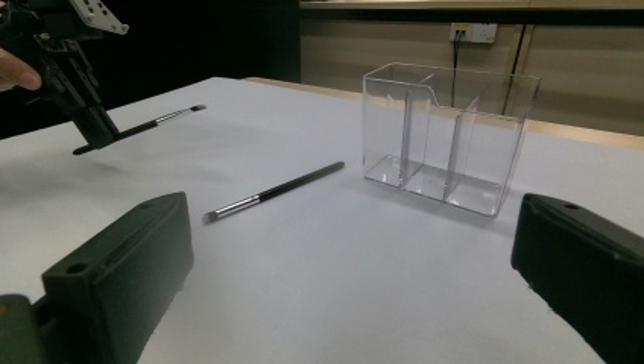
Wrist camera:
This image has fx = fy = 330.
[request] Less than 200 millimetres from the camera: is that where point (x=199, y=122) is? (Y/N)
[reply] N
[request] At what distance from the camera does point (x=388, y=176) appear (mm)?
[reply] roughly 313 millimetres
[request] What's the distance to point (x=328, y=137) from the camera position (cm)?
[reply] roughly 42.0 centimetres
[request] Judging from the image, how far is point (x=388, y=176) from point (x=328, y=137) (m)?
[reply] roughly 0.130 metres
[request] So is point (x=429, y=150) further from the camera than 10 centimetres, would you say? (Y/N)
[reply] Y
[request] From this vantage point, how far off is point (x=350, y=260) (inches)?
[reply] roughly 9.4 inches
